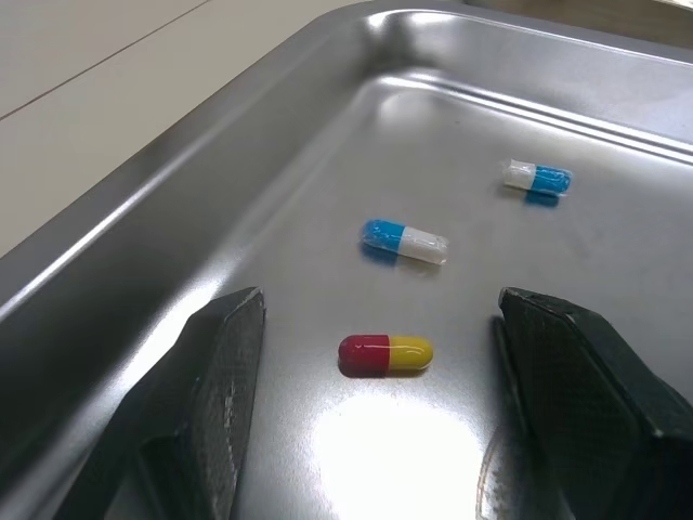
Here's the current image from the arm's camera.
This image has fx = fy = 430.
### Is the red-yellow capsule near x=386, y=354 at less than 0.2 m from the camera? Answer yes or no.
yes

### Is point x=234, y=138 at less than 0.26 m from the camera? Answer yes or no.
yes

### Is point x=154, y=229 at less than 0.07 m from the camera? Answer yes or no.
no

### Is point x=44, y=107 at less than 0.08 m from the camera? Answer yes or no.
no

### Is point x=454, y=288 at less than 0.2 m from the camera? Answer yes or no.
yes

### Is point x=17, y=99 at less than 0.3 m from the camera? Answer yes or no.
yes

